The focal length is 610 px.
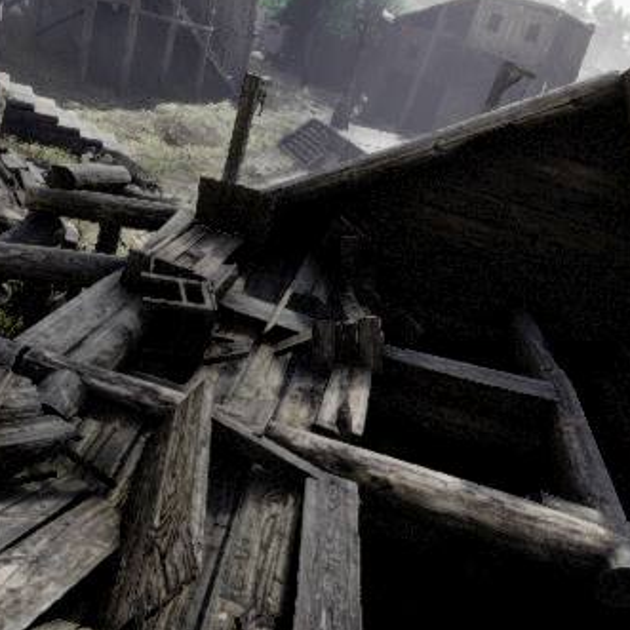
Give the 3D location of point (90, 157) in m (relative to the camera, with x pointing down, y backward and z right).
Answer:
(-4.93, -18.96, -7.12)

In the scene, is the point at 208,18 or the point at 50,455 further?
the point at 208,18

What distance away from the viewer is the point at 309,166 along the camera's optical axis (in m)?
27.5

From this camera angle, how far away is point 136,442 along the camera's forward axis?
4244 mm

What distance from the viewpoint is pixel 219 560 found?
359 cm

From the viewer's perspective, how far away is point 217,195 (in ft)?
25.5

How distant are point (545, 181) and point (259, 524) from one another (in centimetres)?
614

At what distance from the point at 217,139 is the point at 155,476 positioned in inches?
1018

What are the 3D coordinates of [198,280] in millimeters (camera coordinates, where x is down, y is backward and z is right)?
(-322, -5847, -1143)

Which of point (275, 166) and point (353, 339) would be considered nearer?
point (353, 339)

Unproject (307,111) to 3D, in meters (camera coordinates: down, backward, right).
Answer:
(-13.24, -40.50, -0.67)

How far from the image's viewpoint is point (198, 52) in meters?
35.6

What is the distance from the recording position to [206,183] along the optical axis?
7684 millimetres

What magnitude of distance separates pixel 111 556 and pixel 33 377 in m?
1.80

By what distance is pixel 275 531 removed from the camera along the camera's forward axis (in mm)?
3884

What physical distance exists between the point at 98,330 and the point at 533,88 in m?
41.8

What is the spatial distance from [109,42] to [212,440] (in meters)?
32.4

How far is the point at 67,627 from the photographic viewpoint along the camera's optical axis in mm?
2539

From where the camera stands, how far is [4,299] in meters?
11.2

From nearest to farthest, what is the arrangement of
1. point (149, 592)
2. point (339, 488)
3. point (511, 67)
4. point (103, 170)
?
point (149, 592) → point (339, 488) → point (103, 170) → point (511, 67)

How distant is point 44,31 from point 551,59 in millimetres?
30193

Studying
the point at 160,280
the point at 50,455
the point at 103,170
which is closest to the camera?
the point at 50,455

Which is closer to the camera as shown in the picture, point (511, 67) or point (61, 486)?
point (61, 486)
